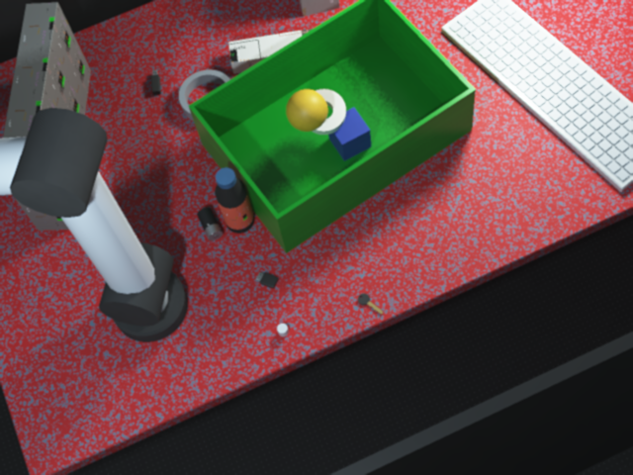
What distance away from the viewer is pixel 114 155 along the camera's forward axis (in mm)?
1772

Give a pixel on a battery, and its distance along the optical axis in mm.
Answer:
(210, 224), 1666 mm

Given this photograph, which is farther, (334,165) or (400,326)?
(400,326)

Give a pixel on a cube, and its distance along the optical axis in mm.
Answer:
(351,136), 1681 mm

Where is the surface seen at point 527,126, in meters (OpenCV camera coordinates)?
(0.354, -0.187, 1.724)

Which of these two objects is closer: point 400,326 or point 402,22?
point 402,22

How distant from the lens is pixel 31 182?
1.182m

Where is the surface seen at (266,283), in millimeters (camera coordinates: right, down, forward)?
(-79, 73, 1630)

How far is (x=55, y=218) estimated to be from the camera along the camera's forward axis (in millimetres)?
1678

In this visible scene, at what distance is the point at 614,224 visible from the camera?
2.370 m

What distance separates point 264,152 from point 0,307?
1.645 feet

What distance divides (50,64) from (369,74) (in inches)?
21.22

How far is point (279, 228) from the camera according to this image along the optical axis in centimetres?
157.8

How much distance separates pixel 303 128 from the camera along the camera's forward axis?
1627mm

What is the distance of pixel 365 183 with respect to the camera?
5.380ft

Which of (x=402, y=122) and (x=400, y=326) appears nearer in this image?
(x=402, y=122)

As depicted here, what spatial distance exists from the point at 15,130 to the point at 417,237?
651 mm

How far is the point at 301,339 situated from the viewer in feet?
5.217

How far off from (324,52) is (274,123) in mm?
149
